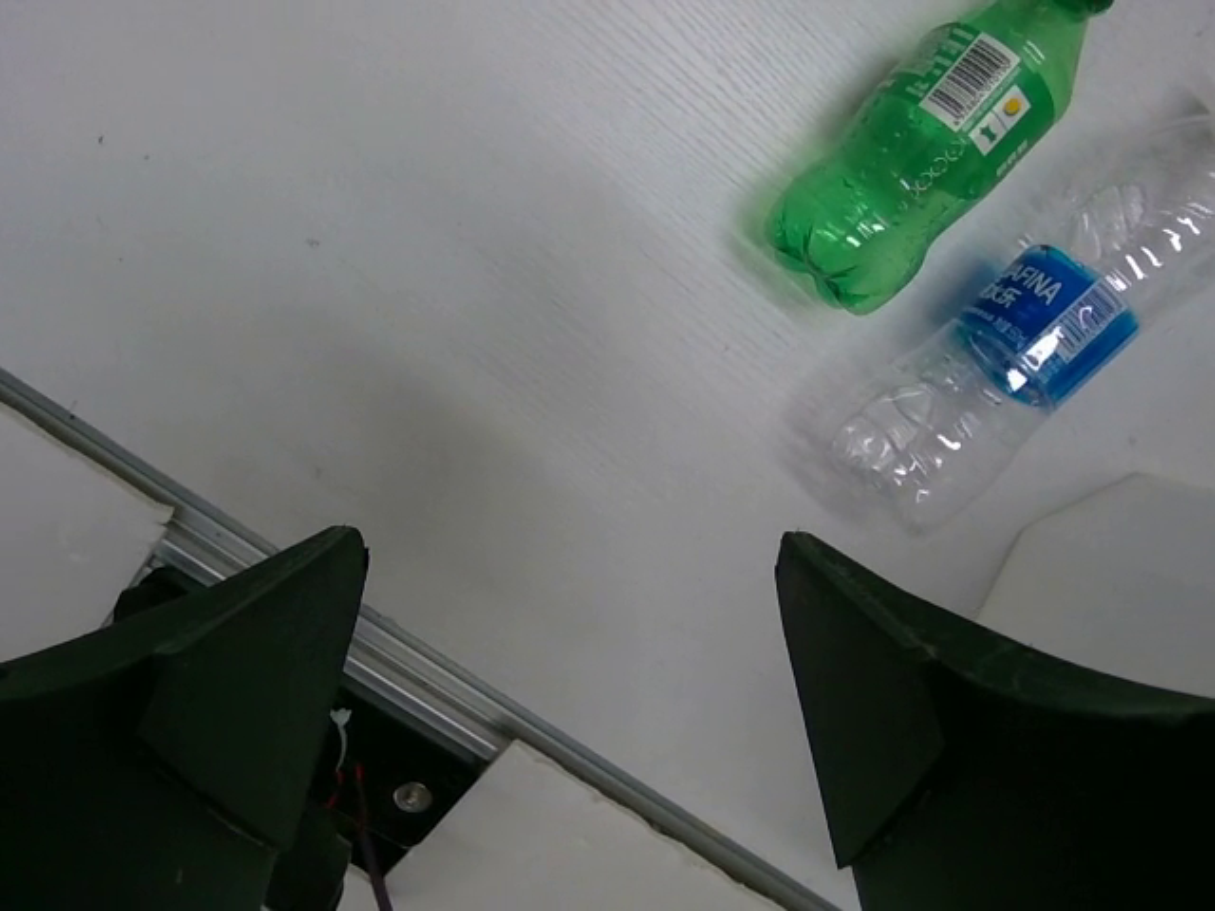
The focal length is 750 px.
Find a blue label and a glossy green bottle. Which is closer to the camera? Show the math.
Blue label: pixel (1048, 323), depth ~ 28.7 cm
Glossy green bottle: pixel (980, 93), depth ~ 25.6 cm
Comparison: 25.6 < 28.7
Closer: glossy green bottle
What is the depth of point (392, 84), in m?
0.304
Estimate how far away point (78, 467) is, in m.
0.342
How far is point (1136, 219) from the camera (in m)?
0.330
